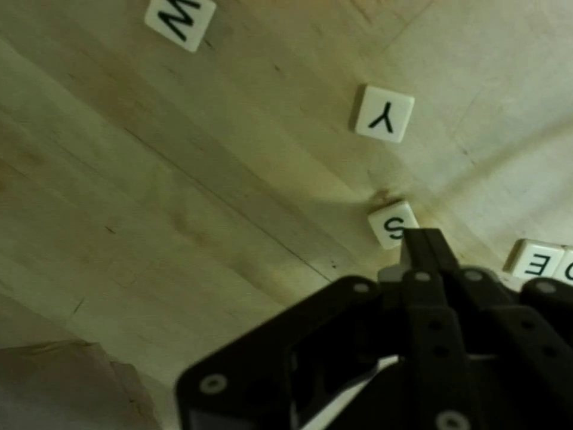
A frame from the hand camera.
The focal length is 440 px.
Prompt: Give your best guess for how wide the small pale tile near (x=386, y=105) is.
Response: 1.9 cm

